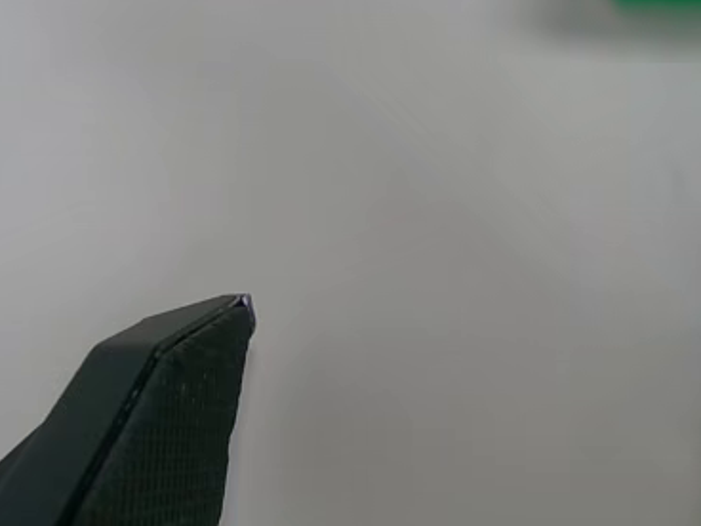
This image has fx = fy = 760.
[request] Let me know whether the surface at (x=652, y=443) is farther from the camera than 200 mm.
[reply] no
[request] distance from camera to the surface at (x=260, y=395)? Report lengths in mm. Use a full sentence.
[reply] From the viewpoint of this photo, the surface at (x=260, y=395) is 103 mm away.
[request] In three-dimensional space, how far apart are the surface at (x=260, y=395) and the surface at (x=652, y=443)? Report lengths in mm. Use a full sentence.
[reply] The Euclidean distance from the surface at (x=260, y=395) to the surface at (x=652, y=443) measures 52 mm.
[request] If I'm looking through this camera, how far away is the surface at (x=109, y=448)? Report lengths in mm. Use a full sentence.
[reply] Looking through the camera, the surface at (x=109, y=448) is about 66 mm away.
[request] Please compute the straight-line distance between the surface at (x=109, y=448) and the surface at (x=92, y=404). Report lengths in mm. Reply in plain English.
[reply] Straight-line distance, the surface at (x=109, y=448) to the surface at (x=92, y=404): 7 mm.
[request] Give me the depth of the surface at (x=119, y=433). Report lengths in mm. Use a full sentence.
[reply] Relative to the camera, the surface at (x=119, y=433) sits at a depth of 67 mm.
